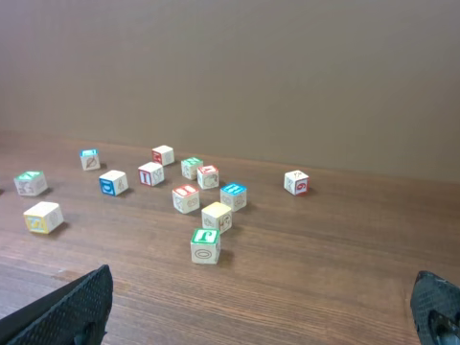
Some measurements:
(1) To have a horizontal scan of the image reach the red-faced cube at (x=296, y=178) only after the green-topped cube at (x=206, y=236), should it begin at the right or left edge?
Solution: Left
(2) Rotating the picture 90 degrees counterclockwise, which would sit farther right, the red-faced cube at (x=296, y=178) or the green-topped cube at (x=206, y=236)?
Solution: The green-topped cube
(3) Claim one: the red-faced cube at (x=296, y=178) sits left of the green-topped cube at (x=206, y=236). Claim two: the red-faced cube at (x=296, y=178) sits right of the green-topped cube at (x=206, y=236). Which claim is false, the first claim or the second claim?
Solution: The first claim
(4) Looking from the bottom of the picture upward, is the red-faced cube at (x=296, y=178) seen later than the green-topped cube at (x=206, y=236)?
Solution: Yes
